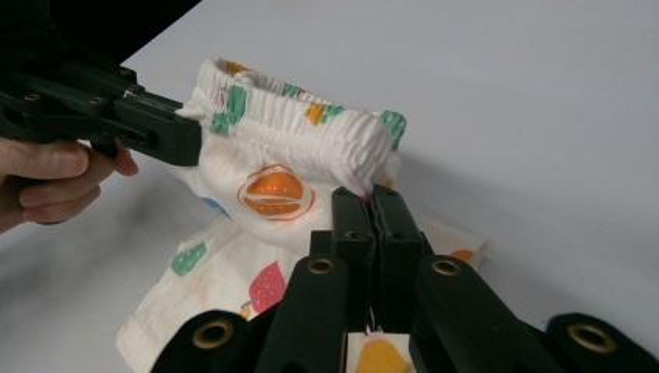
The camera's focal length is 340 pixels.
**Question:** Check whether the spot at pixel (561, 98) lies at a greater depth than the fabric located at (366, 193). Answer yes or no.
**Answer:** yes

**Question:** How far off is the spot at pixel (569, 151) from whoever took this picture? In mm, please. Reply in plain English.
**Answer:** The depth of the spot at pixel (569, 151) is 169mm.

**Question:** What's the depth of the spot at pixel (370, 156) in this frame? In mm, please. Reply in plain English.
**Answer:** In this image, the depth of the spot at pixel (370, 156) is roughly 111mm.

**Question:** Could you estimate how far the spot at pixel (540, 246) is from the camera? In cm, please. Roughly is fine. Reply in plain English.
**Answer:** The spot at pixel (540, 246) sits 15cm from the camera.

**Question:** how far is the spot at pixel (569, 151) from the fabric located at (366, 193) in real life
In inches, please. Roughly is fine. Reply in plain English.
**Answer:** Between the fabric located at (366, 193) and the spot at pixel (569, 151), the distance is 5in.

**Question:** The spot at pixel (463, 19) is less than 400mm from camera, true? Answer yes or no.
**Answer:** yes

